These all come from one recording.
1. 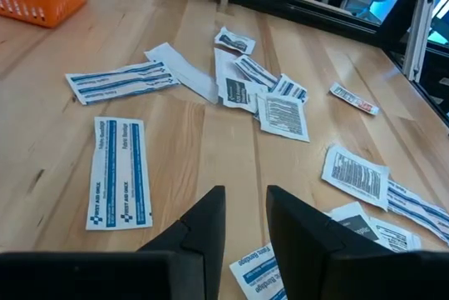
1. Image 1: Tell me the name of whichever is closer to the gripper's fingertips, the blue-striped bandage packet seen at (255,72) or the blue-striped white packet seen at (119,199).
blue-striped white packet
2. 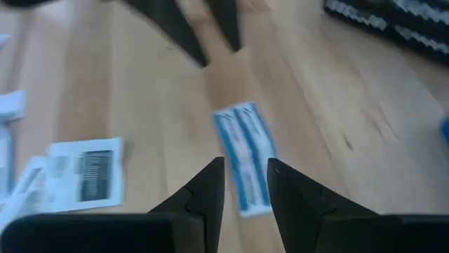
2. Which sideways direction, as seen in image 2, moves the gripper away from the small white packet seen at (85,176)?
right
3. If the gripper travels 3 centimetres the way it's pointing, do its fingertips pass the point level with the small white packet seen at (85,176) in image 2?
no
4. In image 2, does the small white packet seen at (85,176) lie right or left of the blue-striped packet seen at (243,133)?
left
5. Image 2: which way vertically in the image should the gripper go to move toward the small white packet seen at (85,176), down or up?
down
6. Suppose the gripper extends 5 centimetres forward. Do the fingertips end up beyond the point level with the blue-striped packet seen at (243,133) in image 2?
no
